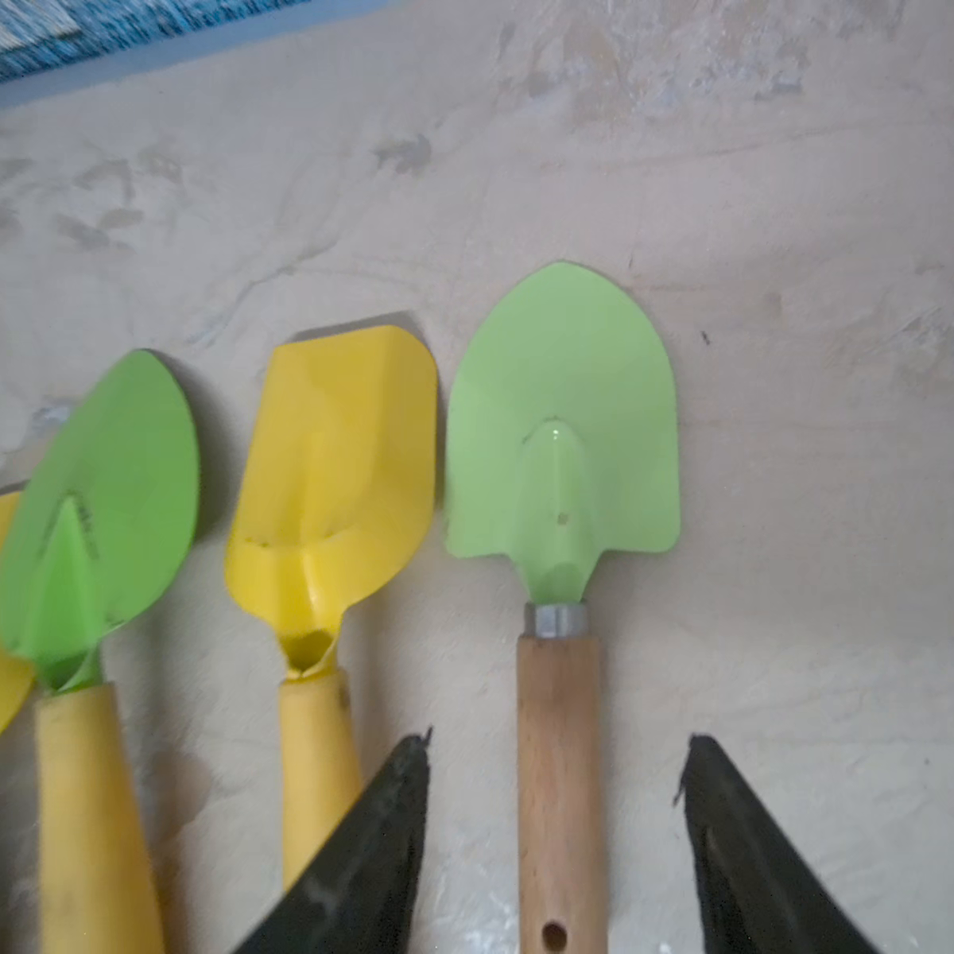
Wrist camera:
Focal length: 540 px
aim check on the light green shovel seen at [561, 428], tolerance 0.48 inches
Reply YES or NO. -> NO.
From the fingertips, how far forward (along the gripper axis) is the light green shovel seen at [561, 428]? -> Approximately 3.3 inches.
